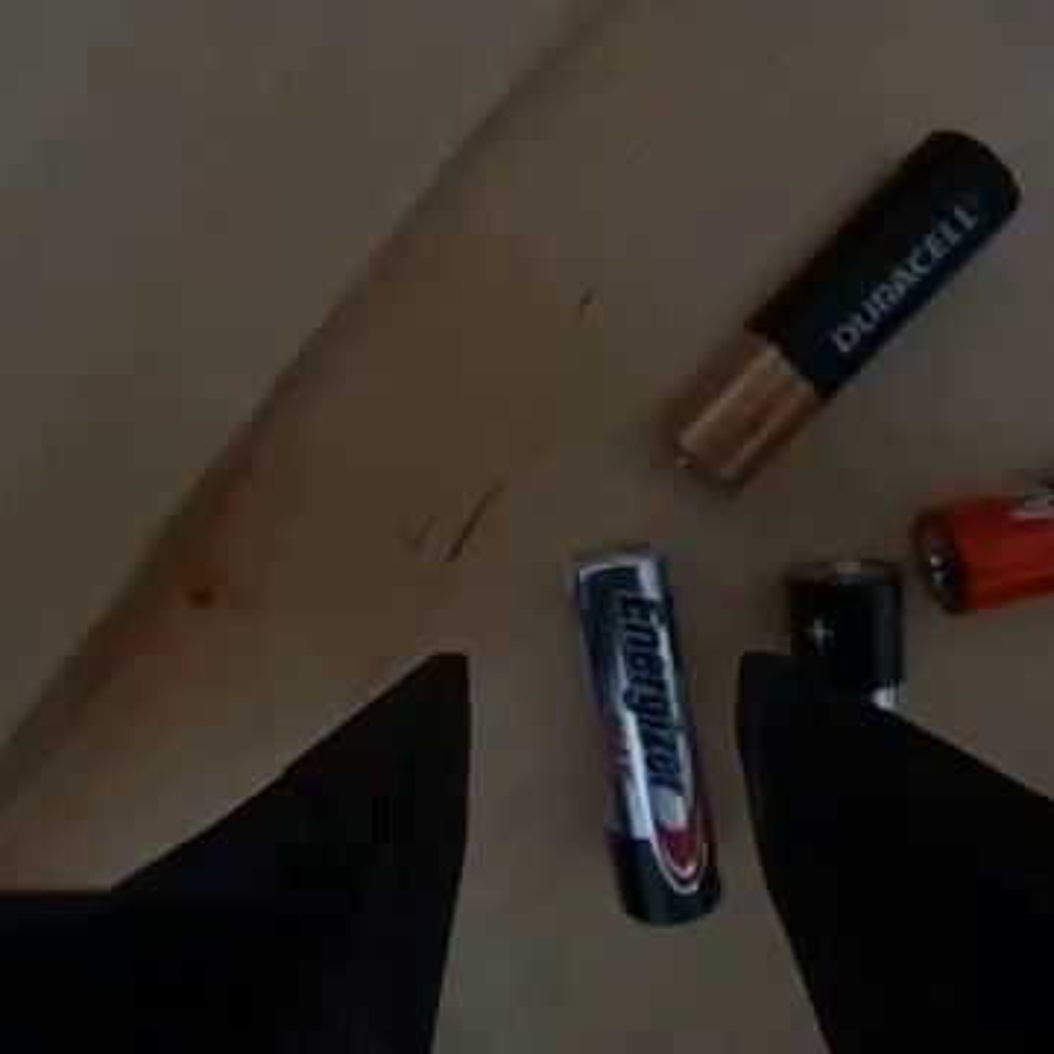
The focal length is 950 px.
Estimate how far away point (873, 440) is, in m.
0.118
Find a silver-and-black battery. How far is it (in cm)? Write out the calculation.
Position in the image: (648, 774)
Edge pixels: (614, 556), (675, 922)
Apparent size = √((675 - 614)² + (922 - 556)²) = 371 px
Real size ≈ 4.7 cm
Distance from the camera = focal length · real size / apparent size = 950 · 4.7 / 371 = 12.0 cm
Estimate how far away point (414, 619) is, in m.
0.120
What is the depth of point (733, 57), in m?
0.110
